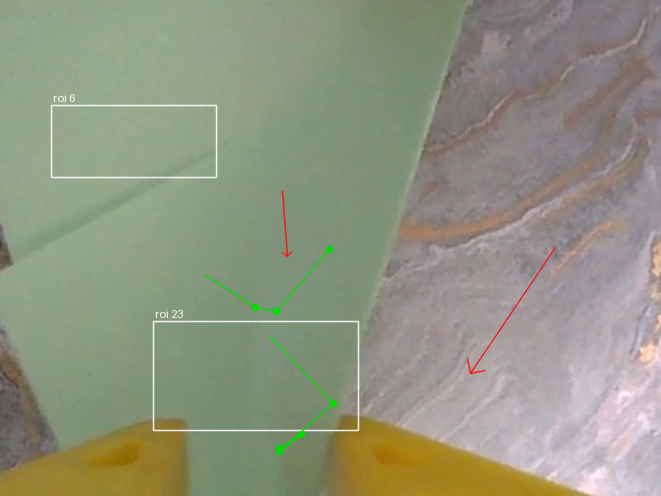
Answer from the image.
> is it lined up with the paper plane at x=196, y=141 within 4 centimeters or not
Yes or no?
Yes
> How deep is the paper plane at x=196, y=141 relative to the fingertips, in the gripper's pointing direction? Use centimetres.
5.4 centimeters
